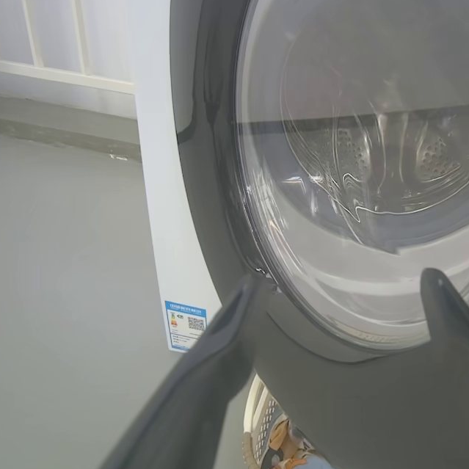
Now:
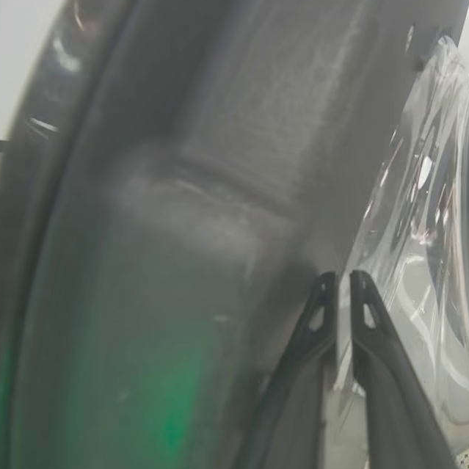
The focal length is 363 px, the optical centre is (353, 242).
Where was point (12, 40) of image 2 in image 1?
out of view
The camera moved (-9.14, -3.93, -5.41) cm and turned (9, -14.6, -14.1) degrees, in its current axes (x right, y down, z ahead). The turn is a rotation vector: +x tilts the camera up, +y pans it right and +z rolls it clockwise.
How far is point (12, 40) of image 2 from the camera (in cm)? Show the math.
Same point in image 1: out of view, so can't triangulate
Estimated depth ≈ 103.1 cm
